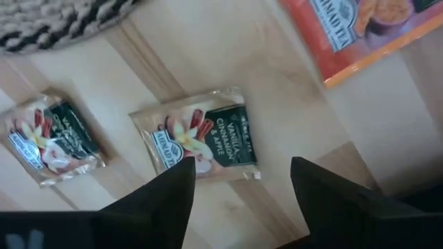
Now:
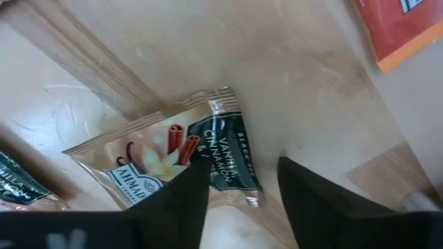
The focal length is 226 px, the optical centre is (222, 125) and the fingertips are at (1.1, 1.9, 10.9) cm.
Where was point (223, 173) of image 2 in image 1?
[228, 152]
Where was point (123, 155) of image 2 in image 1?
[162, 123]
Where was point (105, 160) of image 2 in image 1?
[151, 125]
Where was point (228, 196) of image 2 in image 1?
[229, 171]
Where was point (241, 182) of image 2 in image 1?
[241, 159]
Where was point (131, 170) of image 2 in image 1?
[165, 135]
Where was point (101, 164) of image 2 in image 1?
[147, 127]
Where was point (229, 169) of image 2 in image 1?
[233, 148]
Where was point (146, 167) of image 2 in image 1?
[174, 135]
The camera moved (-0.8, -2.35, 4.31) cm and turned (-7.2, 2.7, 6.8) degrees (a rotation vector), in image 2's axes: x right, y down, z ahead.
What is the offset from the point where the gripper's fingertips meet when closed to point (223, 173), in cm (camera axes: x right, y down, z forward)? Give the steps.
In image 1: (228, 152)
Lens distortion: small
Corrected for the turn = (228, 152) rotated by (7.2, -2.7, -6.8) degrees = (219, 123)
Shift in y = 123 - 173 = -50 px
Pixels from centre = 123 - 125 = -2 px
Depth = (focal length × move down - pixels from centre × move ahead) / shift = (226 × (-2.35) - (-2) × 4.31) / (-50) = (-531.1 - (-8.62)) / (-50) = -522.48 / (-50) = 10.4 cm
Right of the camera = (x - centre x) × depth / focal length = (223 - 222) × 10.4 / 226 = 0.0 cm
Down from the camera = (y - centre y) × depth / focal length = (173 - 125) × 10.4 / 226 = 2.2 cm
Offset = (right, down, depth) - fingertips = (0.0, 2.2, 10.4) - (1.1, 1.9, 10.9) = (-1.1, 0.3, -0.5) cm
Would the fingertips close on that exact spot? yes
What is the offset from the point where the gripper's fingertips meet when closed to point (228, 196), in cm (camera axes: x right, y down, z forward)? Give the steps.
In image 1: (229, 171)
Lens distortion: small
Corrected for the turn = (229, 171) rotated by (7.2, -2.7, -6.8) degrees = (222, 142)
Shift in y = 142 - 196 = -54 px
Pixels from centre = 142 - 125 = 17 px
Depth = (focal length × move down - pixels from centre × move ahead) / shift = (226 × (-2.35) - 17 × 4.31) / (-54) = (-531.1 - 73.27) / (-54) = -604.37 / (-54) = 11.2 cm
Right of the camera = (x - centre x) × depth / focal length = (228 - 222) × 11.2 / 226 = 0.3 cm
Down from the camera = (y - centre y) × depth / focal length = (196 - 125) × 11.2 / 226 = 3.5 cm
Offset = (right, down, depth) - fingertips = (0.3, 3.5, 11.2) - (1.1, 1.9, 10.9) = (-0.8, 1.6, 0.3) cm
Would the fingertips close on that exact spot? maybe
